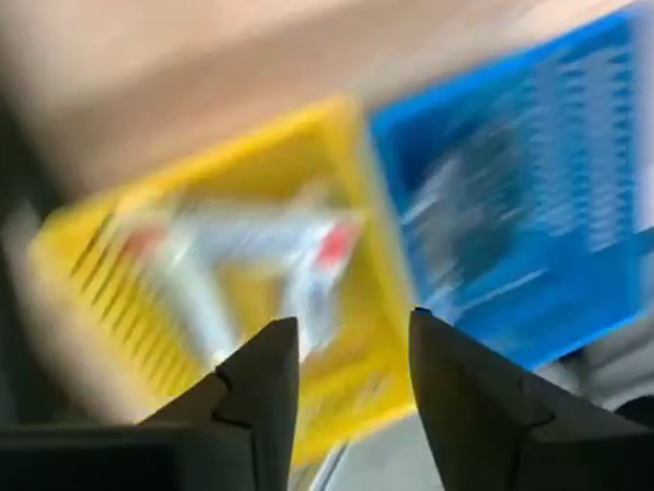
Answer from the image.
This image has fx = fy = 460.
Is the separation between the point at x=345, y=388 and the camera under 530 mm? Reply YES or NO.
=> YES
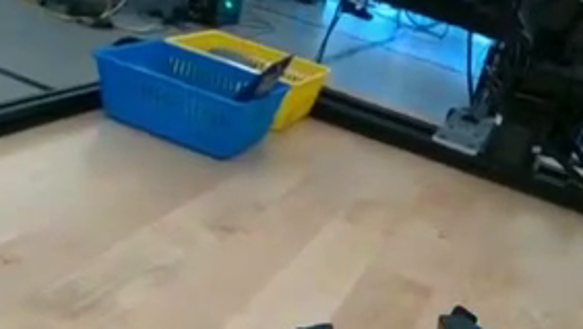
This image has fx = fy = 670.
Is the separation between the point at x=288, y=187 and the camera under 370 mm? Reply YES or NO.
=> NO
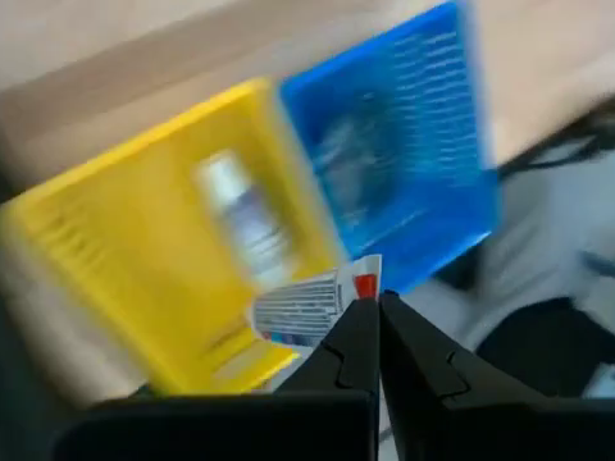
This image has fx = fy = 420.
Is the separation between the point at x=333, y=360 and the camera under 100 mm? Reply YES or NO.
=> YES
